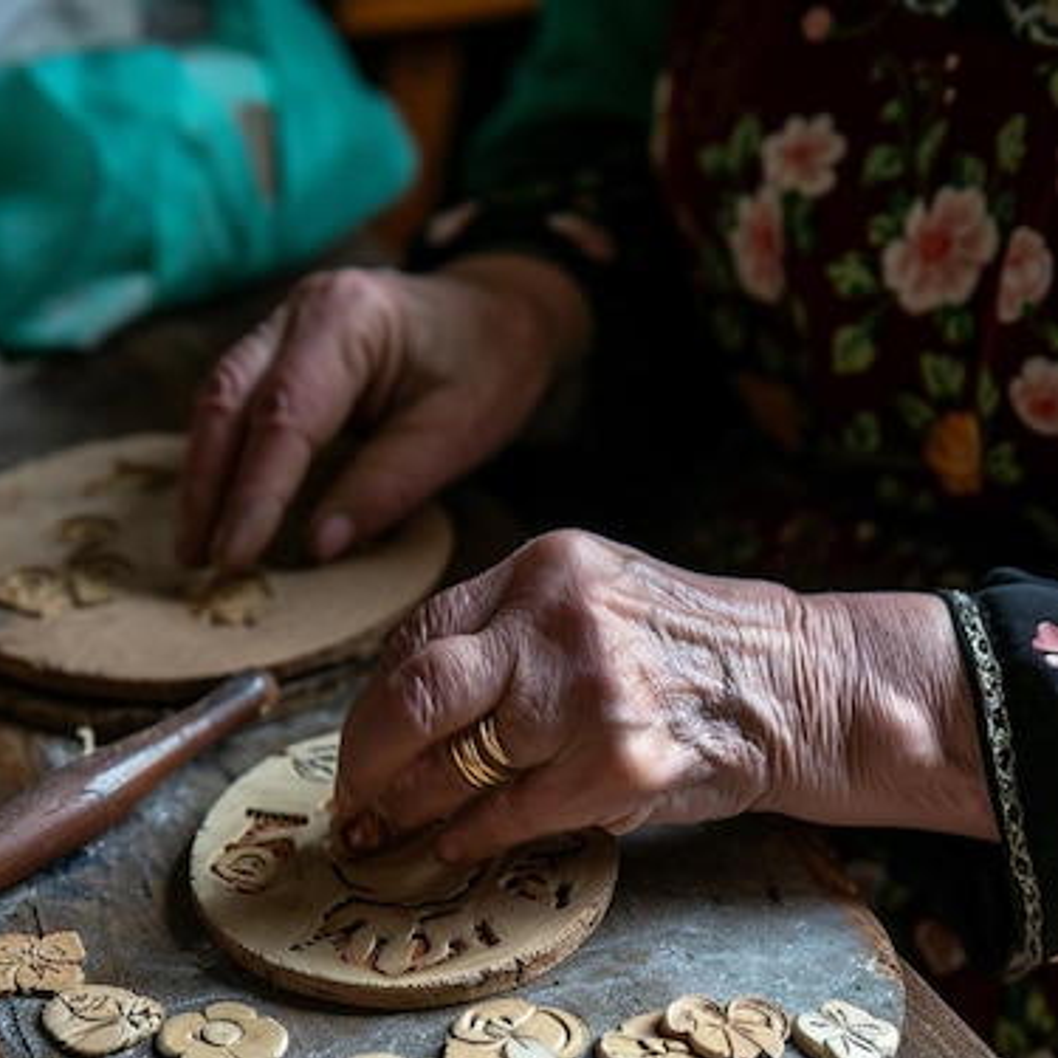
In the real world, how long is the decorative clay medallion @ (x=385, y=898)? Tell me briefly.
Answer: close to 13 cm
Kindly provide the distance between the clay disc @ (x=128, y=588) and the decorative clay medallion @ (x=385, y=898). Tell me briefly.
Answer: It comes to 23 cm.
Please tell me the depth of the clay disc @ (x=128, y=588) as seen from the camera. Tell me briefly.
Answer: 110 cm from the camera.
